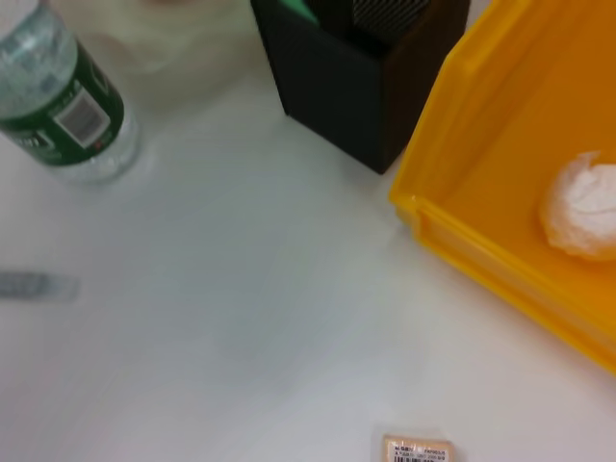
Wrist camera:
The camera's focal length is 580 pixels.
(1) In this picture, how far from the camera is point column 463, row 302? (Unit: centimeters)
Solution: 29.9
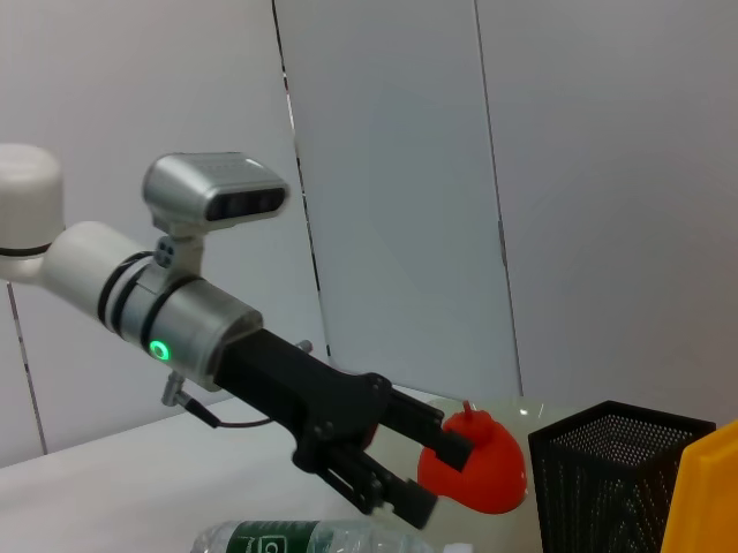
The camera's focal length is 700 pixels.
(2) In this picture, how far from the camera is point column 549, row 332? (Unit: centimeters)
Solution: 68.8
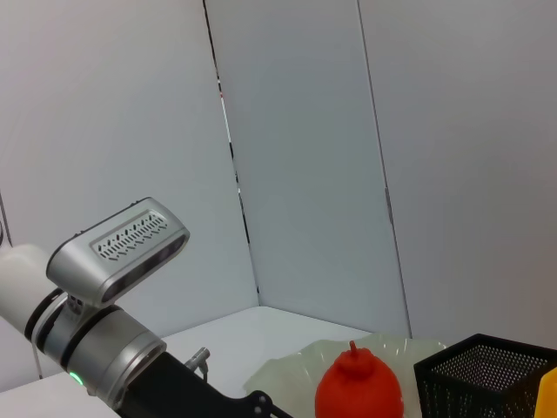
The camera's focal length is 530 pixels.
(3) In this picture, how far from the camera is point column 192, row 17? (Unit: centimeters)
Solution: 96.4
